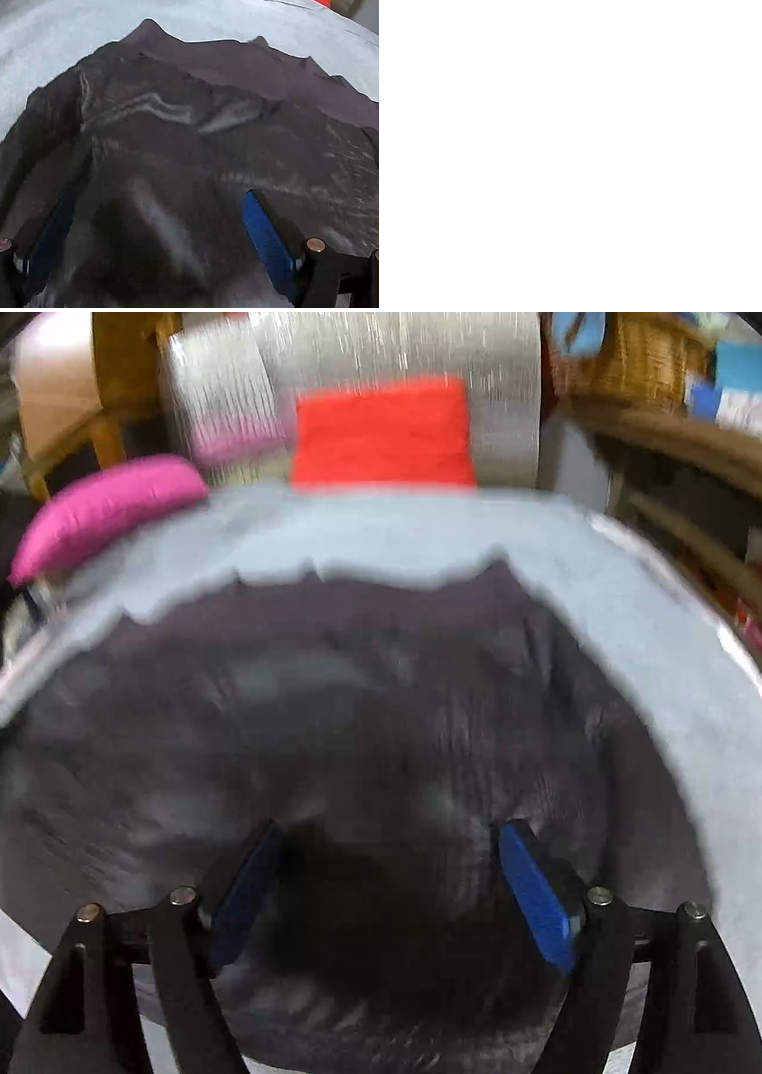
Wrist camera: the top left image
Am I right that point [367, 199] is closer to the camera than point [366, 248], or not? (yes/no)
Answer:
No.
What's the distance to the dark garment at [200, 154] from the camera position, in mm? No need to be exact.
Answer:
166 mm.
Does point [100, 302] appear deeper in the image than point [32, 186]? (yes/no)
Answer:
No.
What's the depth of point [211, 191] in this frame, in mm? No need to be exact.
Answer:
151 mm.
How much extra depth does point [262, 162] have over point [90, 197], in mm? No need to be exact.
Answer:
33 mm.
